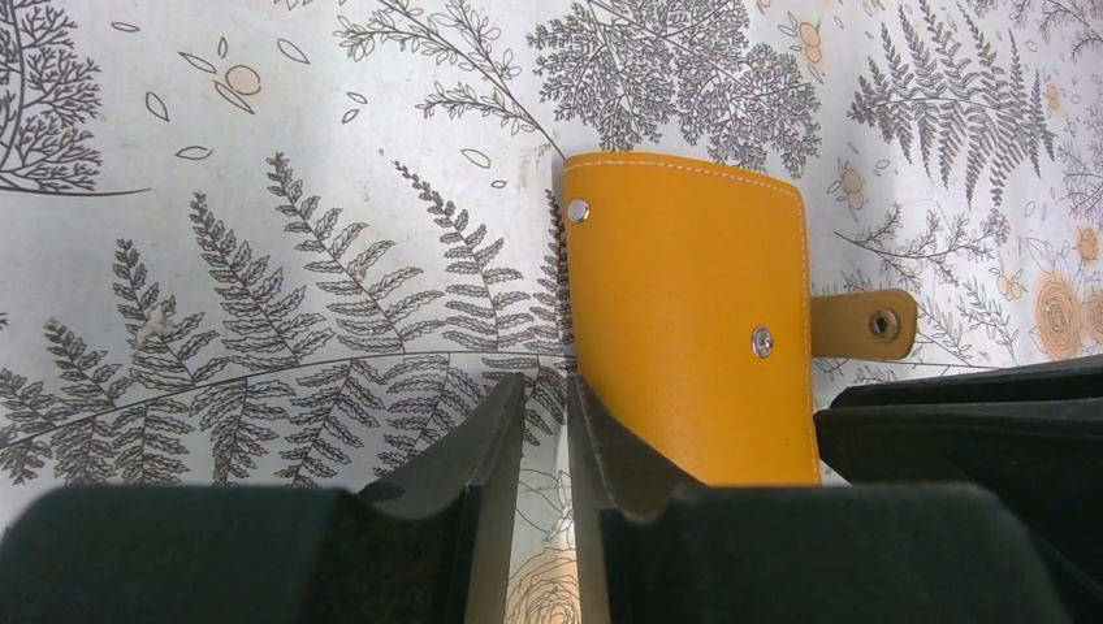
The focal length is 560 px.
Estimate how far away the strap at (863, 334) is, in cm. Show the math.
True span ≈ 1.9 cm
Endpoints: (863, 293), (863, 358)
Span in pixels = 358 − 293 = 65 px
Depth = focal length × true span ÷ span in pixels = 560 × 1.9 ÷ 65 = 16.4 cm
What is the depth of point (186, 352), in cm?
12.2
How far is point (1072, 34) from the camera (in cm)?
31.1
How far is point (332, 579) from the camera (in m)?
0.031
